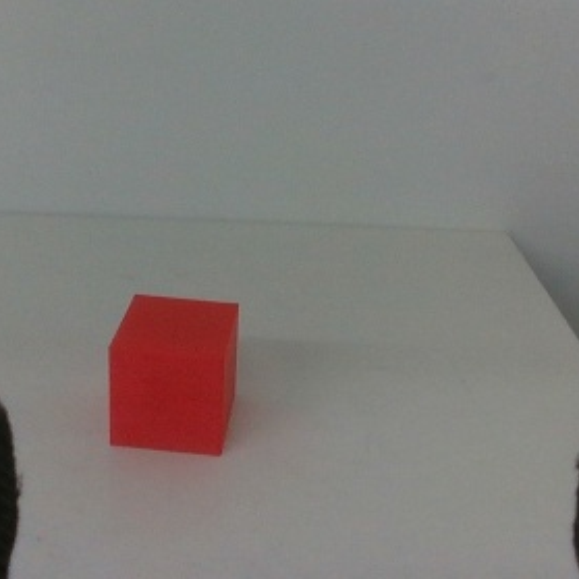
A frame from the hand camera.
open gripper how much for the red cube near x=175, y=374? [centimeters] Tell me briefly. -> Somewhere near 5.6 centimetres.
